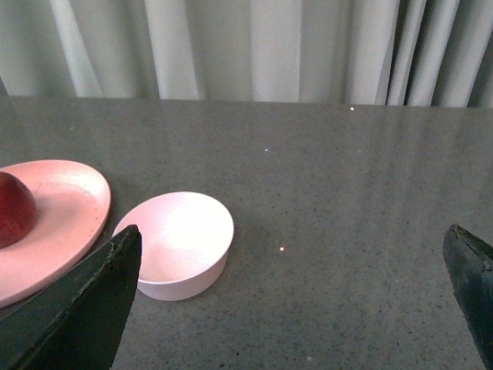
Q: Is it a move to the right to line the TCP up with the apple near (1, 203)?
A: no
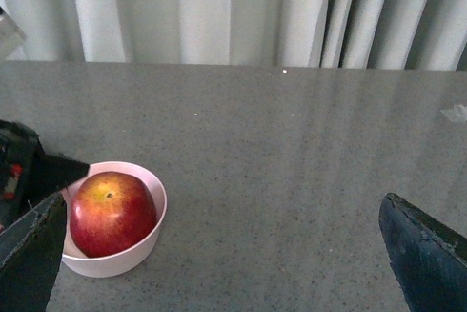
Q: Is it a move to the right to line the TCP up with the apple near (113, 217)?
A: no
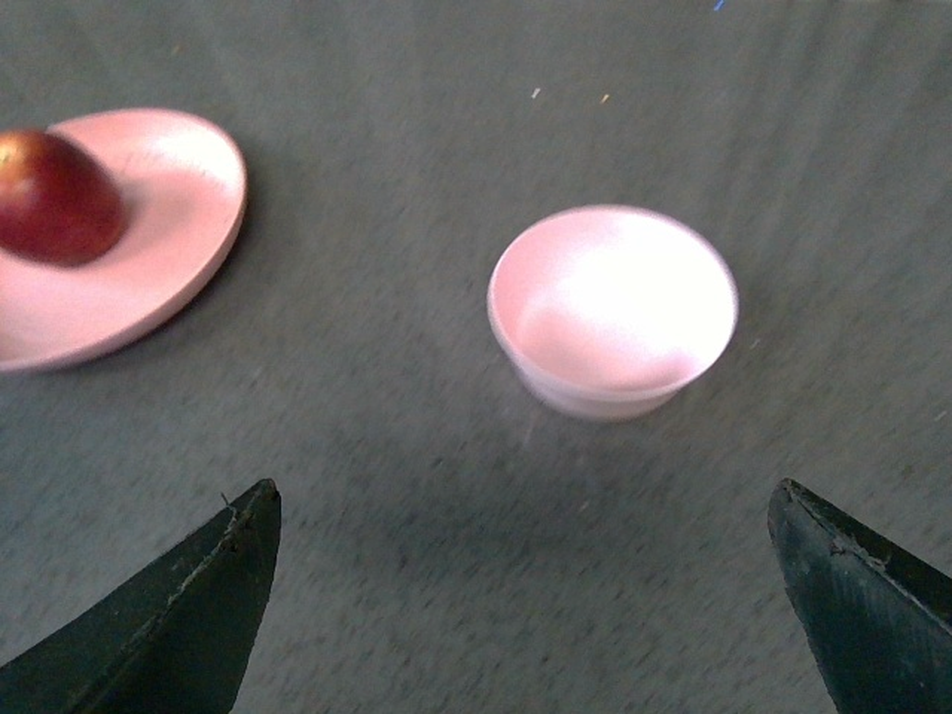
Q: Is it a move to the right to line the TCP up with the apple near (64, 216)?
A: no
